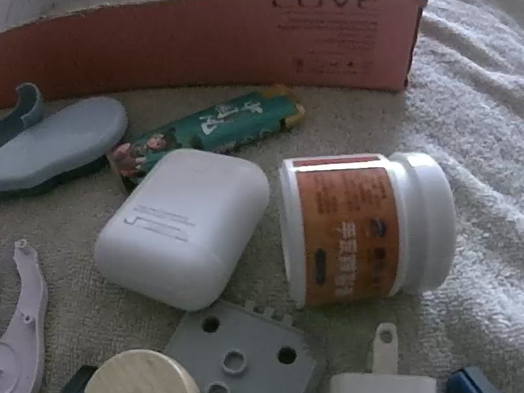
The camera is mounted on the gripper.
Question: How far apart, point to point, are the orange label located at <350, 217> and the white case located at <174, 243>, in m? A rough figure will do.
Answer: ~0.05 m

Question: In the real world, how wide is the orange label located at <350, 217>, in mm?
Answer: 23 mm or so.

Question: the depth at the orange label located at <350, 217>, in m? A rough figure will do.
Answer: The depth is 0.09 m.

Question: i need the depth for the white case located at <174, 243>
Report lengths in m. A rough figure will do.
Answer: About 0.11 m.

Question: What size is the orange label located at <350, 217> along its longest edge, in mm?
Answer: It measures roughly 36 mm.

